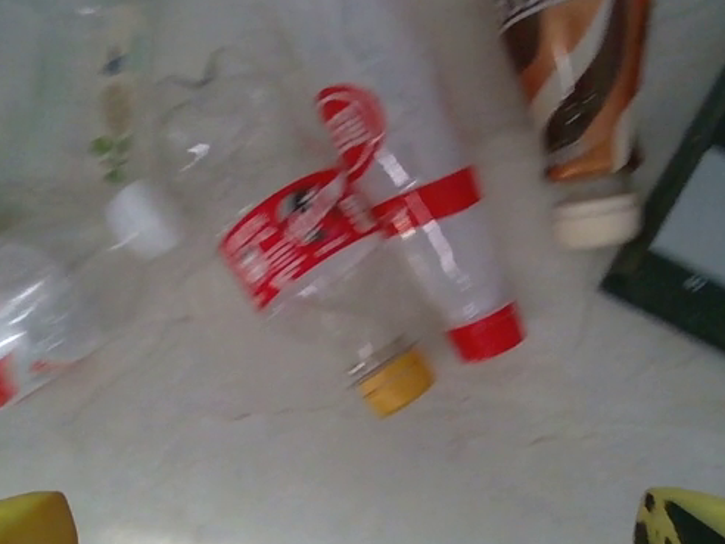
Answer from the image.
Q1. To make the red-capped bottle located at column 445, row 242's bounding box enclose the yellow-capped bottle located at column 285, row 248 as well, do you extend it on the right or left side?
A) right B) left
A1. B) left

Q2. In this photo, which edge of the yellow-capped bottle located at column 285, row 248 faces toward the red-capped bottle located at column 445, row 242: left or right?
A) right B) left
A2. A) right

